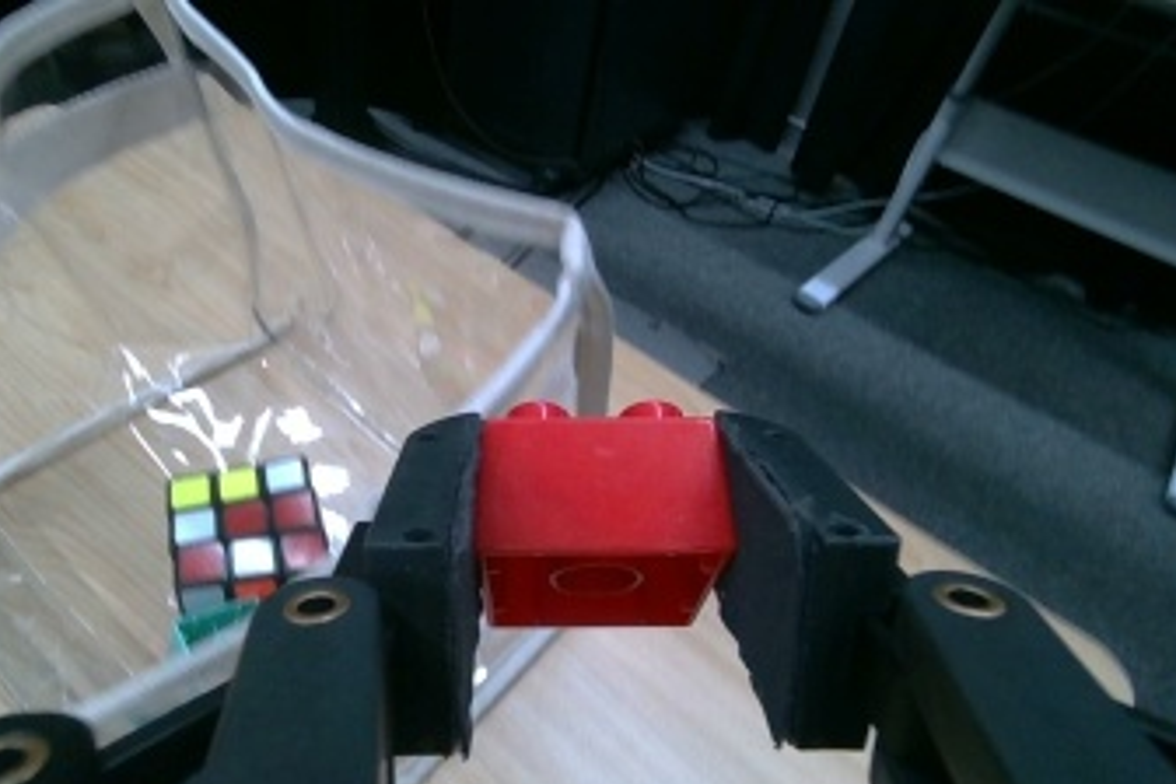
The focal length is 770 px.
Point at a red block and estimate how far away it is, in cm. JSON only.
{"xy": [603, 537], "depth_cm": 9.2}
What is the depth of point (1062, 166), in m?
1.537
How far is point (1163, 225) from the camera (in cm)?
147.9
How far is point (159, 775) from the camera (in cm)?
6.2
